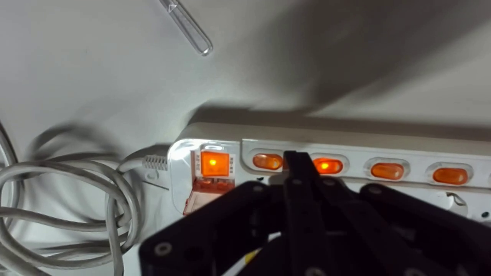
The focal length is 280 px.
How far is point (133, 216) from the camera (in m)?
0.256
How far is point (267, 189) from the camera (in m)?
0.122
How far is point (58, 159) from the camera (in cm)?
26.5
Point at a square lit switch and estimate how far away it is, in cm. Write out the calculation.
Location: (215, 164)
Edges: (201, 164), (229, 164)
Apparent span = 229 − 201 = 28 px
True span ≈ 2.2 cm
Depth = focal length × true span ÷ apparent span = 280 × 2.2 ÷ 28 = 22.0 cm
